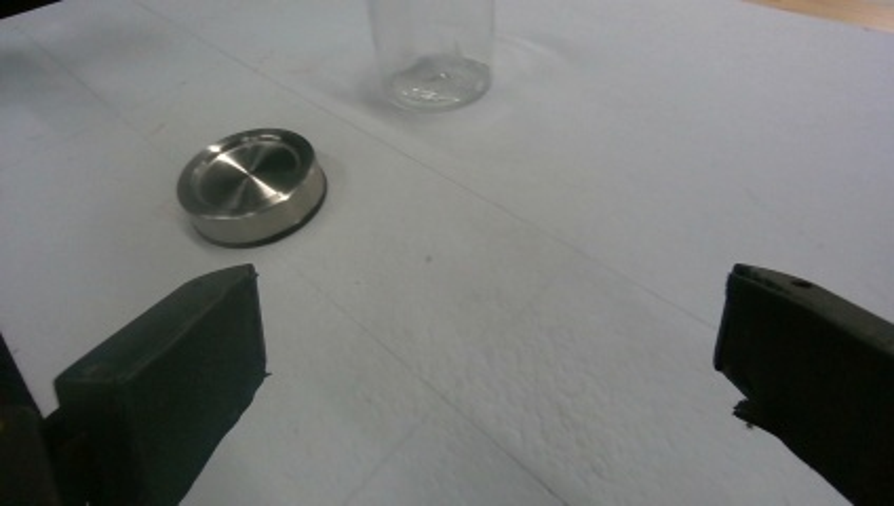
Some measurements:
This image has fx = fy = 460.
**From the camera's view, which side of the jar should I push, right or left, to slide it away from the lid?**
left

**Suppose a pointer is wrongly resting on the jar instead of the lid. To fix it, should it slide left or right in the picture?**
left

**If the photo were rotated 90 degrees clockwise, which would be further left: the jar or the lid?**
the lid

